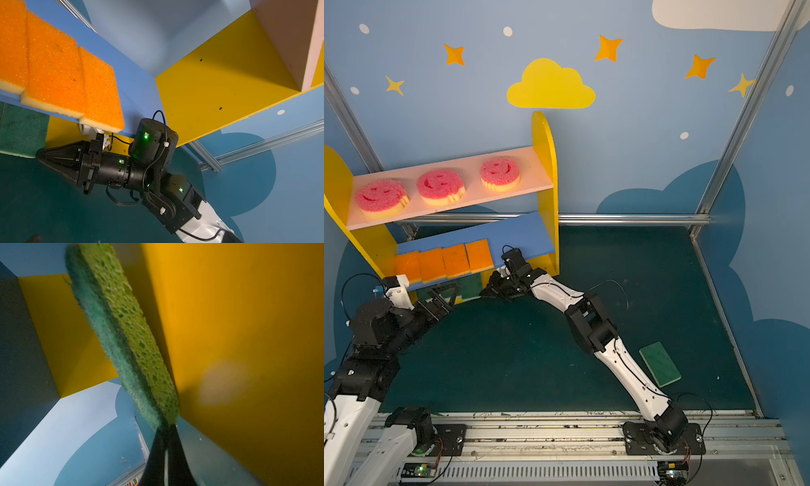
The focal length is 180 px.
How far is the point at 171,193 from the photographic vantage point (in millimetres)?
278

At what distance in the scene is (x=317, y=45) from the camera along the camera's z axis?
249 millimetres

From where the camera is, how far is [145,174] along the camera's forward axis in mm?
294

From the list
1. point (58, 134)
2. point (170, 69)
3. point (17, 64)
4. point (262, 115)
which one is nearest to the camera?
point (17, 64)

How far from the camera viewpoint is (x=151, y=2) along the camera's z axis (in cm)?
47.2

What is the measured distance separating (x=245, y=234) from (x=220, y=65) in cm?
70.2

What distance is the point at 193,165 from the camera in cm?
93.8

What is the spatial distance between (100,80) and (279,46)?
0.315 metres

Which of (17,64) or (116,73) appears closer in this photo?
(17,64)

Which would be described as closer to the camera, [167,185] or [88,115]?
[88,115]

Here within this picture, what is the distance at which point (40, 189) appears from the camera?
10.68 inches

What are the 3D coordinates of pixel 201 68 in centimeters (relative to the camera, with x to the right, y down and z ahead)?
(8.8, -11.4, 46.1)

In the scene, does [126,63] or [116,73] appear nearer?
[116,73]

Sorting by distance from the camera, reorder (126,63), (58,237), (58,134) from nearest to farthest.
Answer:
(58,237) → (58,134) → (126,63)

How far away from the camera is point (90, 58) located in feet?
0.882

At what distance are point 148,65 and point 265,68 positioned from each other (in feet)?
1.047

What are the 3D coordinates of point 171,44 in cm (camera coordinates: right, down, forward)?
(2.0, -20.6, 55.5)

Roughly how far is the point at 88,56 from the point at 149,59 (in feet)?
1.088

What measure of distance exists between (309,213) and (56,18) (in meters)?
0.977

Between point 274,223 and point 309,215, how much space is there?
0.118m

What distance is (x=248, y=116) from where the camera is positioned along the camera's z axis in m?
0.395

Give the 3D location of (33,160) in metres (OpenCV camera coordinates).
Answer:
(-0.225, 0.063, 0.281)

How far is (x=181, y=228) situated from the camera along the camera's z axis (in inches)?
10.32
